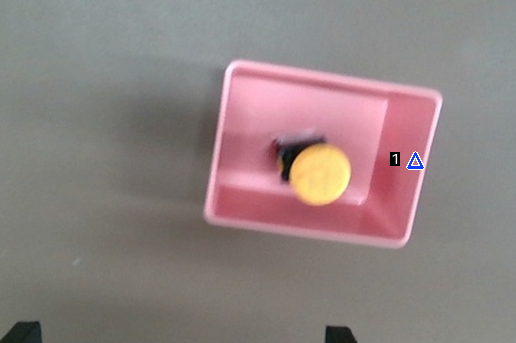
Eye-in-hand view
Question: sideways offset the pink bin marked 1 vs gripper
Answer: Approximately 5.9 inches to the right.

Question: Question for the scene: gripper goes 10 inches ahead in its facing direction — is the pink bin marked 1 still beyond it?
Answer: no

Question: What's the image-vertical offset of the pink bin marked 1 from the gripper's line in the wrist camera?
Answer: 1.6 inches up relative to the gripper axis.

